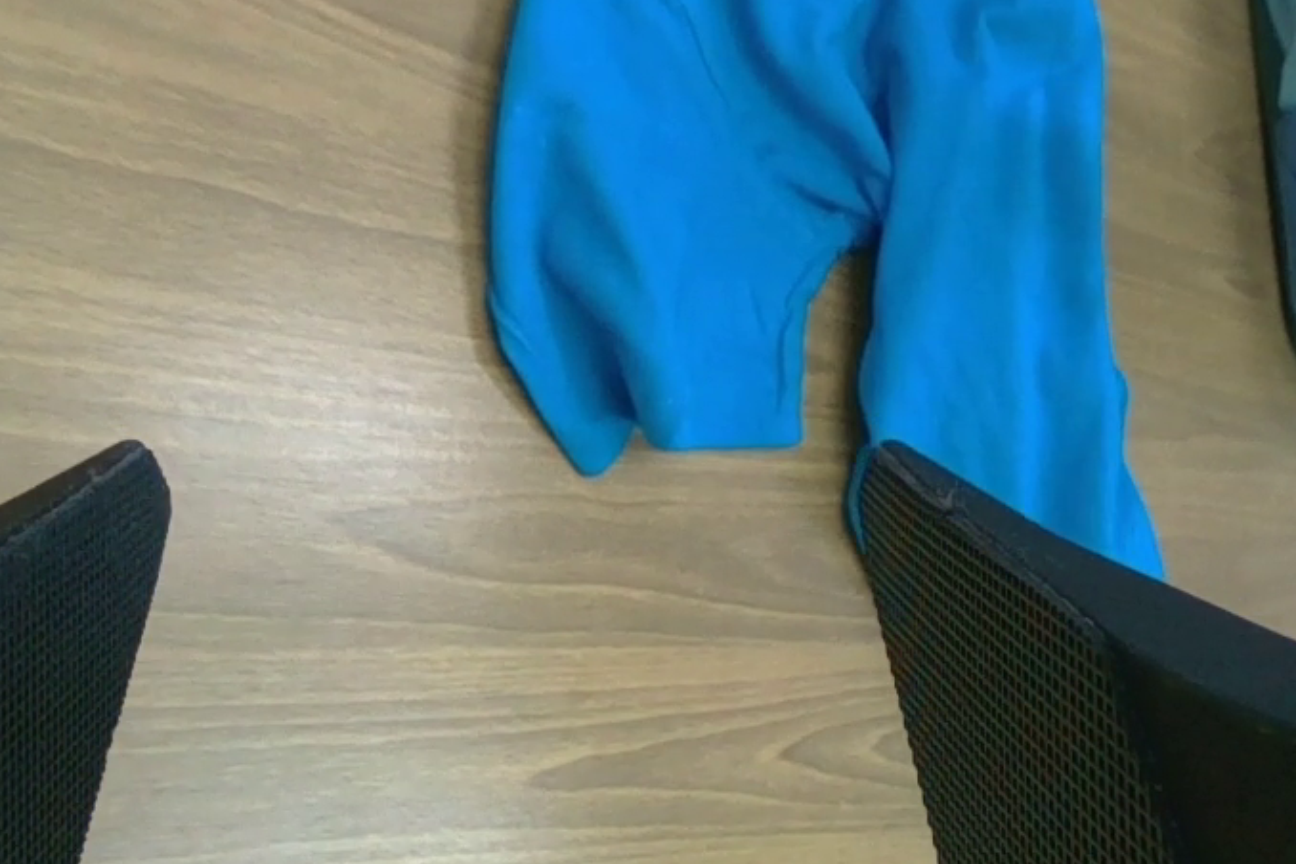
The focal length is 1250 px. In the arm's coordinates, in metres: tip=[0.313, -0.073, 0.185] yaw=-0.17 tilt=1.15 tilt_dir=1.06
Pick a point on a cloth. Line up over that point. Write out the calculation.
Cloth: pixel (801, 86)
Going straight down, the gripper lands at: (89, 495)
Gap right in the picture ~ 0.214 m
Gap up in the picture ~ 0.136 m
Picture right, in the arm's axes = (cos(yaw), sin(yaw)) = (cos(-0.17), sin(-0.17)) = (0.986, -0.169)
Picture up, in the arm's axes = (-sin(yaw), cos(yaw)) = (0.169, 0.986)
Move = gap right * picture right + gap up * picture up = 0.214 * (0.986, -0.169) + 0.136 * (0.169, 0.986) = (0.234, 0.098) m
Goal = tip + move = (0.313, -0.073) + (0.234, 0.098) = (0.547, 0.025) m
Length of the move = sqrt(0.234**2 + 0.098**2) = 0.254 m
Lined up already (within 0.02 m)? 0.254 >= 0.02, so no
